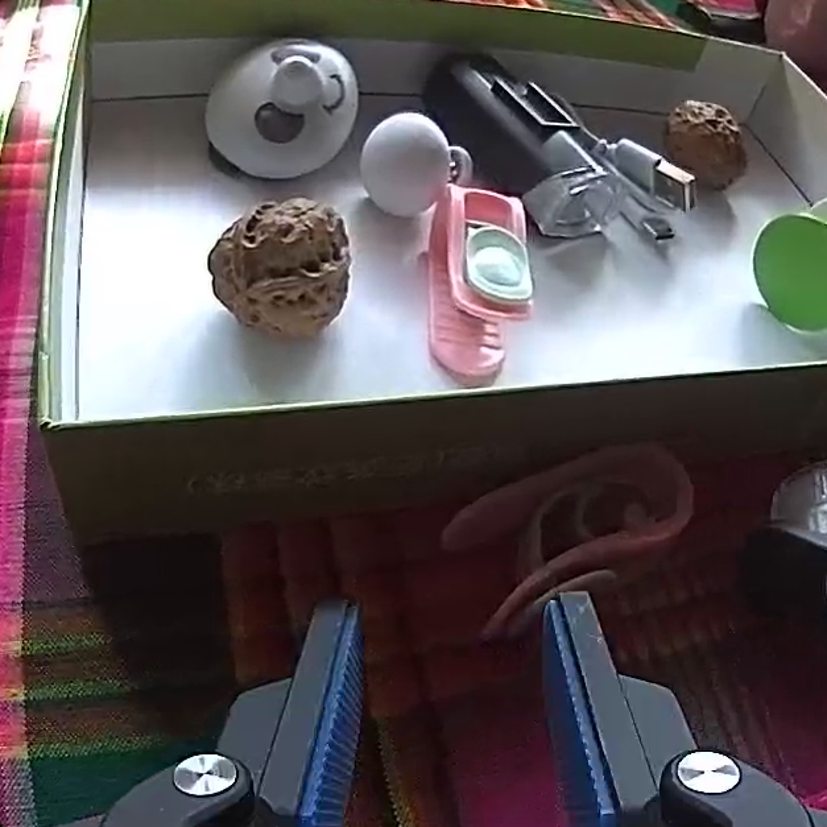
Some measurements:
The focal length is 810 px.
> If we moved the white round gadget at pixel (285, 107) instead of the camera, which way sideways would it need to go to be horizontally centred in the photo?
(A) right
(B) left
A
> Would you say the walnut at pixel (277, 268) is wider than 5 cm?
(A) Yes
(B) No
B
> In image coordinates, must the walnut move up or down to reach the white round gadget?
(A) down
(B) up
B
